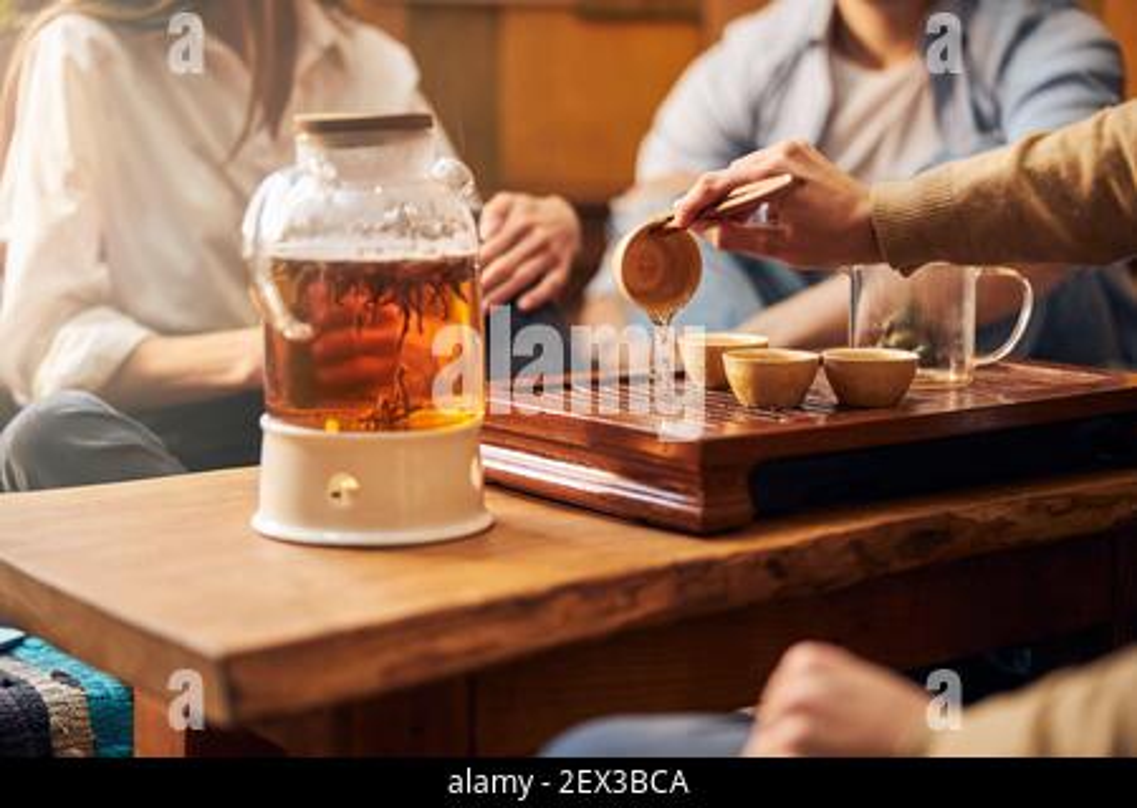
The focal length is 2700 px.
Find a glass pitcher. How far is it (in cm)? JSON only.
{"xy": [367, 279], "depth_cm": 150.8}
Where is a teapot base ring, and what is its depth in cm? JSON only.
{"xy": [370, 486], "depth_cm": 150.8}
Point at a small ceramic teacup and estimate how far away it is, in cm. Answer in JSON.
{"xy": [870, 374], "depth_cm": 165.2}
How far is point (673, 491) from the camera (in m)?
1.55
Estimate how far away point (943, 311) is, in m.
1.80
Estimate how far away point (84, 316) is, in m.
1.98
